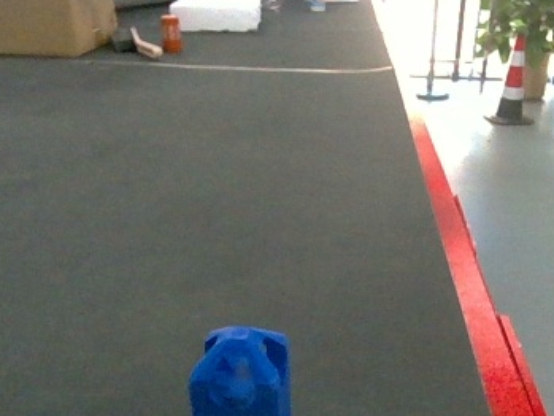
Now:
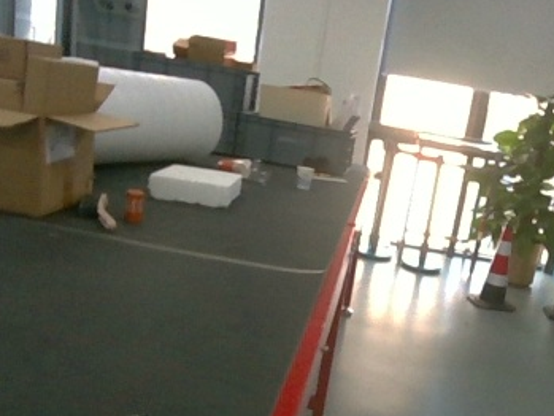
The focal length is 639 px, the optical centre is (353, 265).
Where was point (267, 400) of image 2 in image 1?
[406, 168]
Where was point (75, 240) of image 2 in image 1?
[126, 70]
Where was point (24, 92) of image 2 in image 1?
out of view
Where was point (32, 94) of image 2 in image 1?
out of view
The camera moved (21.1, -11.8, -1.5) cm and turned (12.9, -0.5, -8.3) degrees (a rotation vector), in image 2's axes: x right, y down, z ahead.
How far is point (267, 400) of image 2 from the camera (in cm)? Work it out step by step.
Match in image 1: (406, 168)
Lens distortion: small
Corrected for the turn = (406, 168) rotated by (-12.9, 0.5, 8.3) degrees = (414, 321)
Shift in x = 414 - 267 = 147 px
Pixels from centre = 414 - 353 = 61 px
Depth = (focal length × move right - pixels from centre × move ahead) / shift = (639 × 21.1 - 61 × (-1.5)) / 147 = (13482.9 - (-91.5)) / 147 = 13574.4 / 147 = 92.3 cm
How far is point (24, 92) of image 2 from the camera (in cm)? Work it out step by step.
Match in image 1: out of view, so can't triangulate
Depth ≈ 156.1 cm
